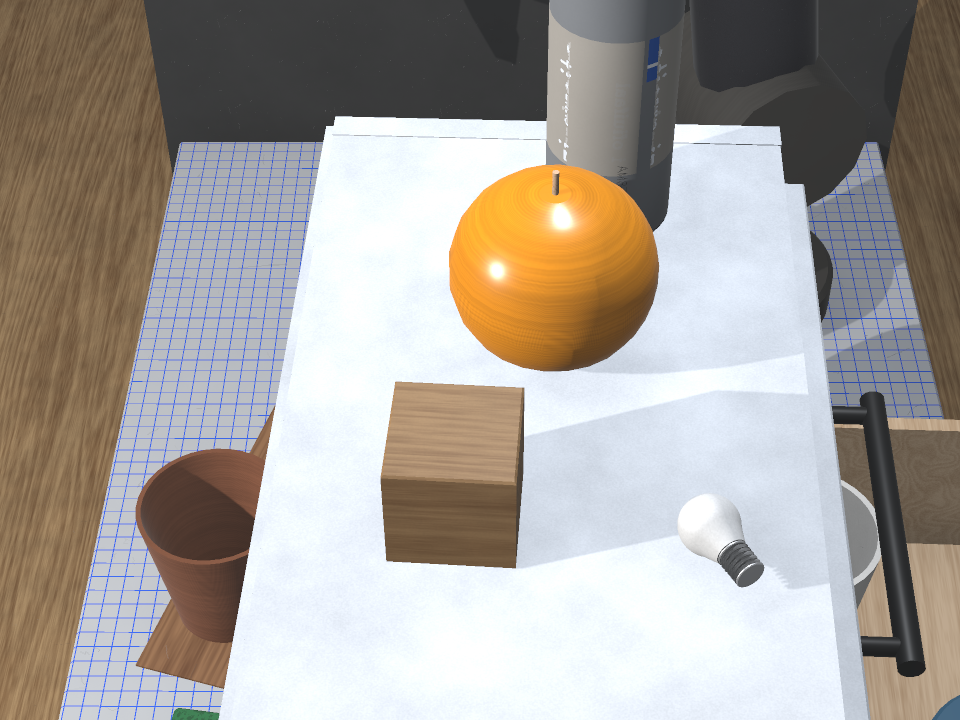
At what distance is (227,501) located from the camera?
111.7 centimetres

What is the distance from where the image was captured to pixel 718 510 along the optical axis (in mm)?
625

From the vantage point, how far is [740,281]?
742 mm

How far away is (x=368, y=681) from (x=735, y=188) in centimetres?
30.0

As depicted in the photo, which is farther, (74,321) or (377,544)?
(74,321)

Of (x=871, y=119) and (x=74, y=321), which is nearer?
(x=871, y=119)

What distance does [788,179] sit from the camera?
1183 mm

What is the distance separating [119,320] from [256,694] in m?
1.70

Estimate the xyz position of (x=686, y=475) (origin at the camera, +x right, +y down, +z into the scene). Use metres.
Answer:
(0.077, 0.043, 0.666)

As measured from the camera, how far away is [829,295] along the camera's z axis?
130.6 cm

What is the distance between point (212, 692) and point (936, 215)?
156.2 centimetres

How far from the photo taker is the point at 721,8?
110.9cm

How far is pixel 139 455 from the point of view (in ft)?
4.01

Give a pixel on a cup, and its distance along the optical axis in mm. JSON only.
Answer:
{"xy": [206, 527], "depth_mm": 1126}

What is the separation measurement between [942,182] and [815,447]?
182.6 cm

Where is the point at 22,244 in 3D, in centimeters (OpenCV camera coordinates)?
(-60.4, -15.2, 235.7)

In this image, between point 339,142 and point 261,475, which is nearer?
point 339,142

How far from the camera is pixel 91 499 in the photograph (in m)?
2.04
